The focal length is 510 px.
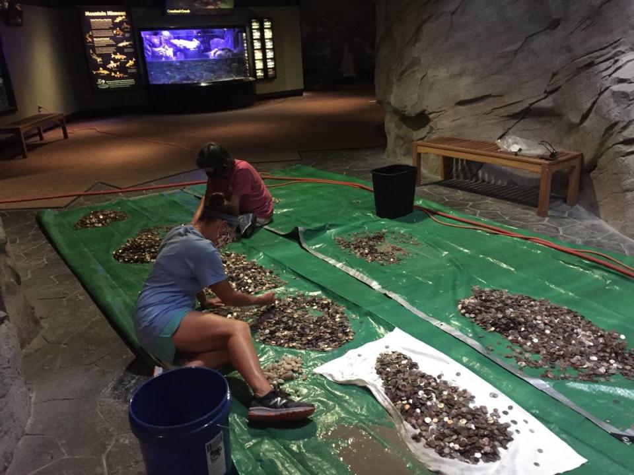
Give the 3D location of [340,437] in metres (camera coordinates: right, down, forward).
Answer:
(0.10, 0.86, 2.20)

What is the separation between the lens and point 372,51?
1870 cm

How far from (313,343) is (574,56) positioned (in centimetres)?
423

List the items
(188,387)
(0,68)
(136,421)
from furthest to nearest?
(0,68)
(188,387)
(136,421)

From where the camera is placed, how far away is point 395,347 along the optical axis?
8.97ft

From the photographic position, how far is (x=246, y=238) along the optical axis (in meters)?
4.45

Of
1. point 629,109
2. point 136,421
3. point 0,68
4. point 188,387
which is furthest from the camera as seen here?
point 0,68

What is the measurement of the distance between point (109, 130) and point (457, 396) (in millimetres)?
10781

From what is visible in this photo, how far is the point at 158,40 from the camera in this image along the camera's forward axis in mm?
13664

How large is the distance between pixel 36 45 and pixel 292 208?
9.24 metres

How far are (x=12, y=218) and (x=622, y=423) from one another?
570 centimetres

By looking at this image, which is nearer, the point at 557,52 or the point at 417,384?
the point at 417,384

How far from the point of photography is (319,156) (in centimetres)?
762

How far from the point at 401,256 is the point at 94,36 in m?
12.1

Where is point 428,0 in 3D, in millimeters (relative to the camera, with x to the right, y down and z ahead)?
(1406, -3000, 6426)

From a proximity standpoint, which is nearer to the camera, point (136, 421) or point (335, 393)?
point (136, 421)

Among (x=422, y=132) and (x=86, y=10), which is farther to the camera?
(x=86, y=10)

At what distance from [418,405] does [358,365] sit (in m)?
0.42

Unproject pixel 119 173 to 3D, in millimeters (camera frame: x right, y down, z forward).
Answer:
(-2815, -920, 7262)

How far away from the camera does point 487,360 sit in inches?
104

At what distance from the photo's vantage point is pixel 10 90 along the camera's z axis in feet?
32.0

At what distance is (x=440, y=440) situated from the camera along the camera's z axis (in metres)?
2.10

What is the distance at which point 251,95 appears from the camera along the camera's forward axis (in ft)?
47.8
